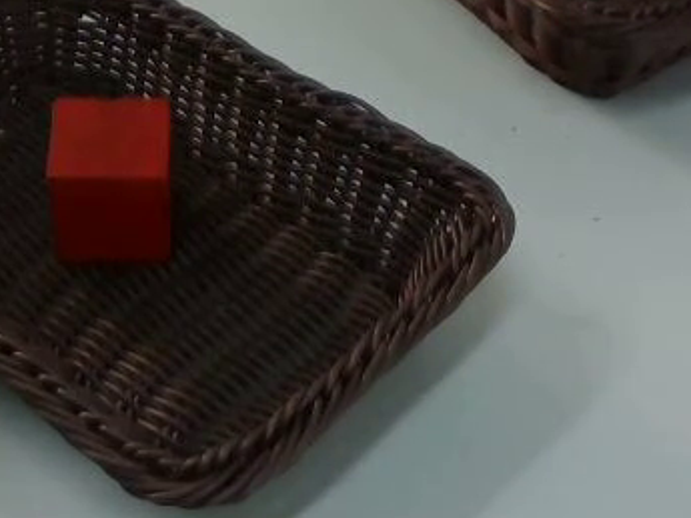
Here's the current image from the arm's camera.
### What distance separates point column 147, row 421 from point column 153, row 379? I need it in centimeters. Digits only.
2.3

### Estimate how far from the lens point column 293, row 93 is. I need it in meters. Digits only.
0.520

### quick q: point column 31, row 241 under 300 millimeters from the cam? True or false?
False

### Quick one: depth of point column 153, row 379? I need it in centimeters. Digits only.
46.8

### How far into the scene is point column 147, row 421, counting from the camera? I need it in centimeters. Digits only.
44.9

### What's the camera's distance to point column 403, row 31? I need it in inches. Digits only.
25.8

